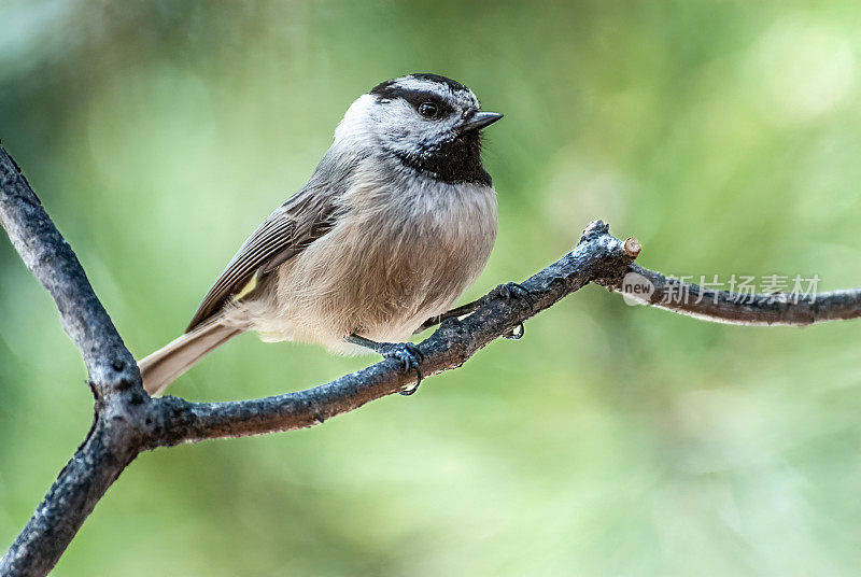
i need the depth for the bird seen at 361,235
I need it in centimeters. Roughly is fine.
Looks like 29 cm.

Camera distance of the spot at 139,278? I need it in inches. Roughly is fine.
Approximately 12 in.

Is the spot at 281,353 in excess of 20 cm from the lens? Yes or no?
yes

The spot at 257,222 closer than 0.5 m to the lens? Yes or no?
yes

